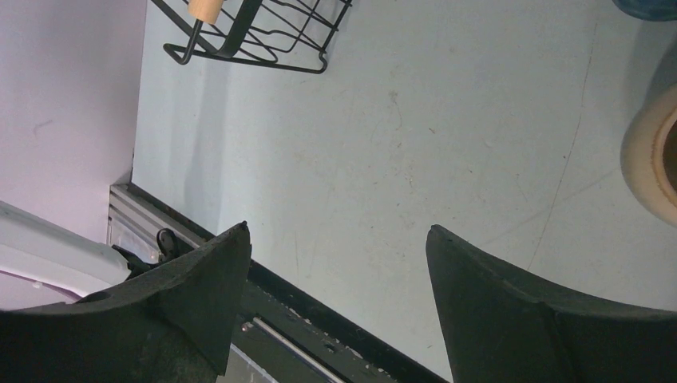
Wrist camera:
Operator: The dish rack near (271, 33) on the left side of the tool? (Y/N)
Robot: Y
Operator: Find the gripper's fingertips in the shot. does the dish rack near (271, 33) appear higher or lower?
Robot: higher
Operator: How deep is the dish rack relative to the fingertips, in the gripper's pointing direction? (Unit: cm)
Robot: 35.5
